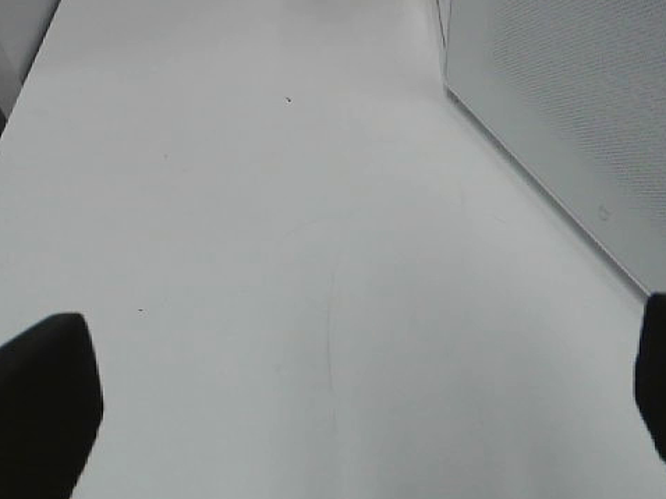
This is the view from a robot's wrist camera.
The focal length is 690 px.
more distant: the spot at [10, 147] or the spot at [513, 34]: the spot at [10, 147]
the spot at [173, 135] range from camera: 52.1 cm
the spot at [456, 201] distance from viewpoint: 46.0 cm
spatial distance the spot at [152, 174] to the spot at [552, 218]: 27.9 cm
